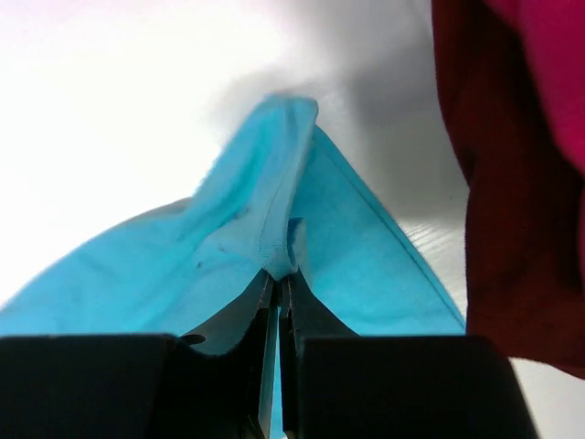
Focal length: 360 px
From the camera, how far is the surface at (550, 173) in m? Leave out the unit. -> 0.09
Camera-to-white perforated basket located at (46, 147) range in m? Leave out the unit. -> Not in view
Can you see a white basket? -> No
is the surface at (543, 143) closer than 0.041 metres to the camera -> No
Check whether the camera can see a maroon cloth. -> Yes
